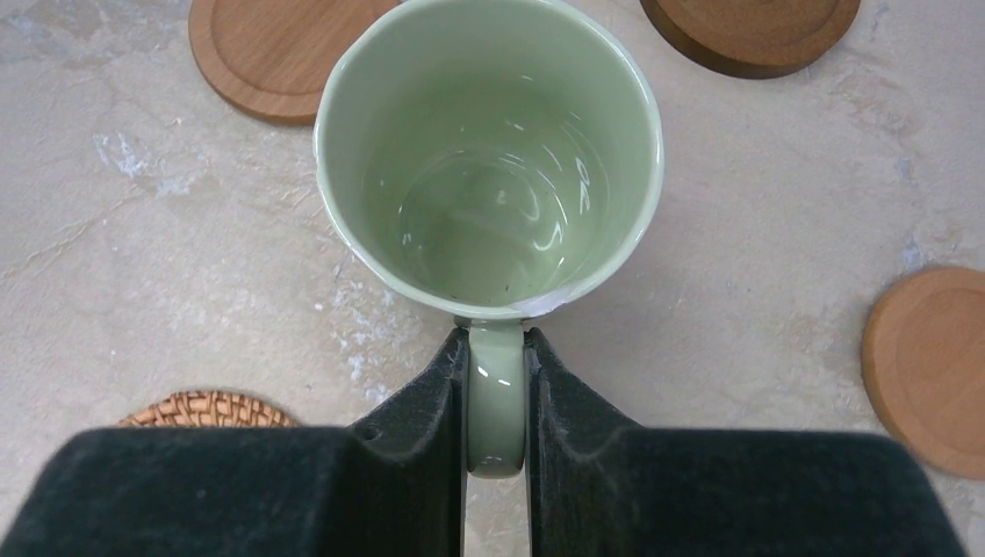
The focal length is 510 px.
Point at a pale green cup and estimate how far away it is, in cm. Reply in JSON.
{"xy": [490, 144], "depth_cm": 17.6}
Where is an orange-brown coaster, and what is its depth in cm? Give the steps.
Position in the image: (925, 330)
Edge pixels: (923, 272), (923, 457)
Size in pixels = 457 − 272 = 185 px
Real size ≈ 7.8 cm
Distance = focal length × real size ÷ size in pixels = 510 × 7.8 ÷ 185 = 21.5 cm
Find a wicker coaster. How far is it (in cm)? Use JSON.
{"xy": [193, 409], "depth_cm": 18.4}
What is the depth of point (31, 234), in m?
0.195
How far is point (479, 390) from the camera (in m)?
0.115
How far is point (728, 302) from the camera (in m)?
0.214
